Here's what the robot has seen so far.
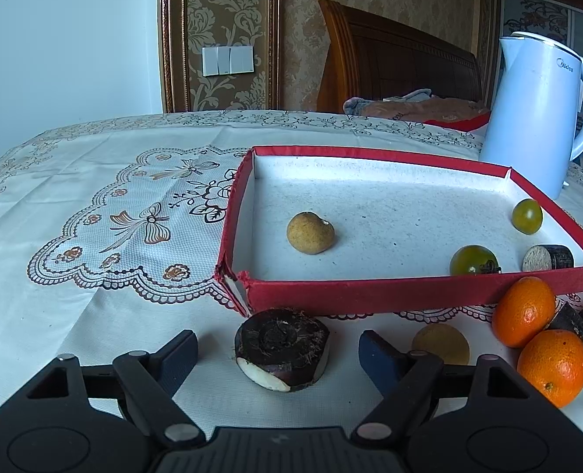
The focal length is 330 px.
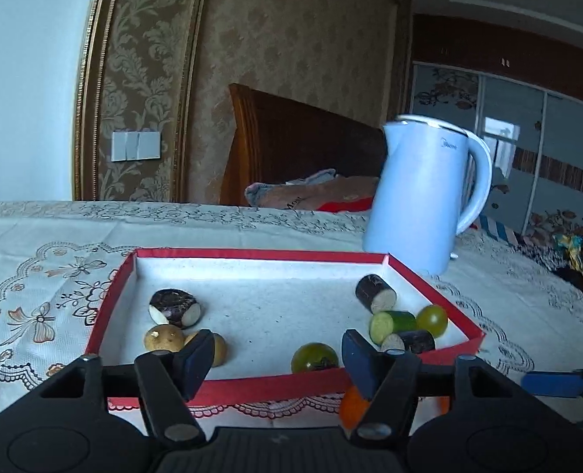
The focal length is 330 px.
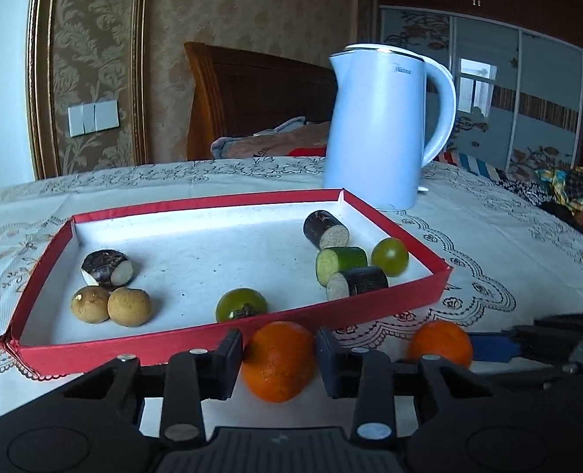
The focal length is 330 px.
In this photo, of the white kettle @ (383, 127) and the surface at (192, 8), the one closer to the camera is the white kettle @ (383, 127).
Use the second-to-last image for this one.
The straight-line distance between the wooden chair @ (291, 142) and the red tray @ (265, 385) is 1389 millimetres.
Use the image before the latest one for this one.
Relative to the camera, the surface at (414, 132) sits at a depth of 437 millimetres.
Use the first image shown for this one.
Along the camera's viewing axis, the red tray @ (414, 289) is 165 millimetres out.
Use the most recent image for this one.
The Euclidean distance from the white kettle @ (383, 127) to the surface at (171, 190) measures 310 millimetres.
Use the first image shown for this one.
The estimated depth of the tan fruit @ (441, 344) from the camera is 138 millimetres.
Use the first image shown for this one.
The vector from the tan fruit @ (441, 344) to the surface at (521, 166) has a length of 376 millimetres.
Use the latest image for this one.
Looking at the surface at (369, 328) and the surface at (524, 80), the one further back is the surface at (524, 80).
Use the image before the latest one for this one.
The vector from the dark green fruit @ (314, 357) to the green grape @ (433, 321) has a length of 148 millimetres.
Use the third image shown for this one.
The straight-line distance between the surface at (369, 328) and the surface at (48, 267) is 262 millimetres.
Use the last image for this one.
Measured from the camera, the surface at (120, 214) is 303 millimetres away.
